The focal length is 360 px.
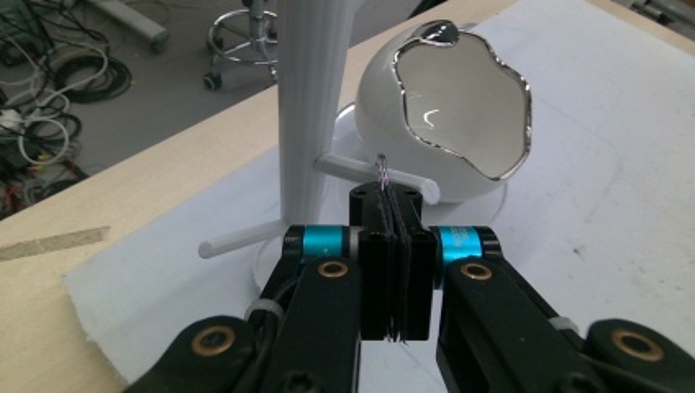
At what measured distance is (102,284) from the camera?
0.23m

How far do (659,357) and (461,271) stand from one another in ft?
0.10

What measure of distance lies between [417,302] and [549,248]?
0.27 metres

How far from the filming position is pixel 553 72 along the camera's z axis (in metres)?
0.46

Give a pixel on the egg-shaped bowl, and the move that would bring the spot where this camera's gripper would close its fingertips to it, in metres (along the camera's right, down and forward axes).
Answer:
(443,105), offset (0.070, -0.084, 0.184)

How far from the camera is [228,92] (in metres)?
1.25

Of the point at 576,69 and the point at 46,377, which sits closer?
the point at 46,377

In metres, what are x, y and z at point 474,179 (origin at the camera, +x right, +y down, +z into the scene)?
(0.081, -0.011, 0.229)

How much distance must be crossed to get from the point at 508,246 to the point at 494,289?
0.826ft

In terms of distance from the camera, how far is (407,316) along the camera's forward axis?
8.4 centimetres

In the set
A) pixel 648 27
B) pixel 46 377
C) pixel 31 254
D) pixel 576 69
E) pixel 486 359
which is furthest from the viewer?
pixel 648 27

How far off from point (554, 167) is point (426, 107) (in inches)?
6.35

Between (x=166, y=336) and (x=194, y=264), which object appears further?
(x=194, y=264)

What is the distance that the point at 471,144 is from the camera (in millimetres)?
297

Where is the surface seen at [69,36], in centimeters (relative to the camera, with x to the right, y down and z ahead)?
(-99.2, -57.1, 125.9)

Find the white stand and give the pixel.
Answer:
[312,105]

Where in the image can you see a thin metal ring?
(381, 166)

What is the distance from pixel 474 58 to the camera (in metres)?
0.28

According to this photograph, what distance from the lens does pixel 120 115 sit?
1117 millimetres

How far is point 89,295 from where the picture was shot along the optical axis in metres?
0.22
